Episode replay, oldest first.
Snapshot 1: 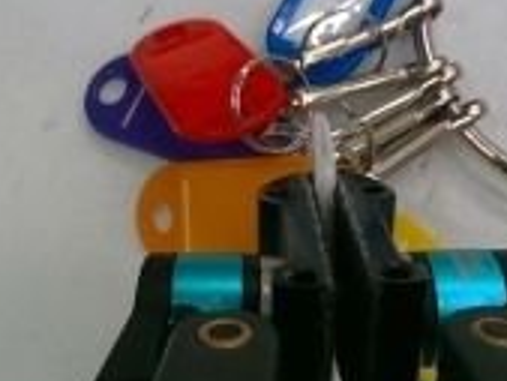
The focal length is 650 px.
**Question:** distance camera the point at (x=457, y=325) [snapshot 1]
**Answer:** 2.8 inches.

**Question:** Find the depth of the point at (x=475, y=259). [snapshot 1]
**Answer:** 3.3 inches.

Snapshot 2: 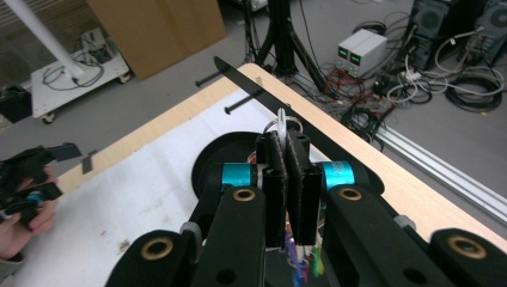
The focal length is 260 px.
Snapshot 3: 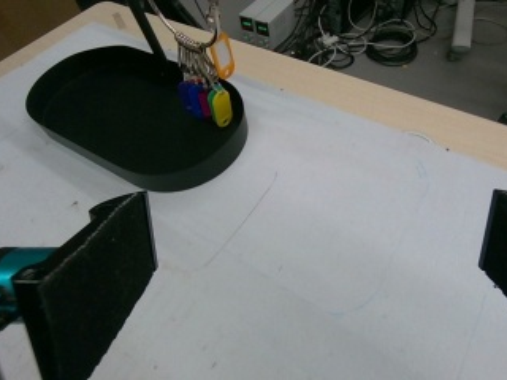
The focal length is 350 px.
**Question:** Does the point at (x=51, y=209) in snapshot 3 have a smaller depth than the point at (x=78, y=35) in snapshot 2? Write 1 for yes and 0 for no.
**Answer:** 1

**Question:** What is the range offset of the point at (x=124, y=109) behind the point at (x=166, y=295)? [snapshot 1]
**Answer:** 2.2 inches.

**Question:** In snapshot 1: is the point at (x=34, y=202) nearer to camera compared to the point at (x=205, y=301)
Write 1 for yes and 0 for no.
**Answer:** 0

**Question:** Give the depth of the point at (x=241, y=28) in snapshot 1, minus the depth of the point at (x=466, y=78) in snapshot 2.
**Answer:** -44.9 inches.

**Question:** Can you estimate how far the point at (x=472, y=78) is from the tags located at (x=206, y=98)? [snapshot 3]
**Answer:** 53.0 inches.

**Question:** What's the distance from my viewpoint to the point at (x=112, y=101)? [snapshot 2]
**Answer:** 69.7 inches.

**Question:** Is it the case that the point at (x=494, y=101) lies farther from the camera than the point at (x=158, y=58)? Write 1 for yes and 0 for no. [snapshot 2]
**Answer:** 0

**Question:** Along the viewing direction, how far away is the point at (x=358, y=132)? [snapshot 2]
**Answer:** 48.5 inches.

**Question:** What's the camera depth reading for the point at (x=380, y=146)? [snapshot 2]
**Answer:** 47.0 inches.

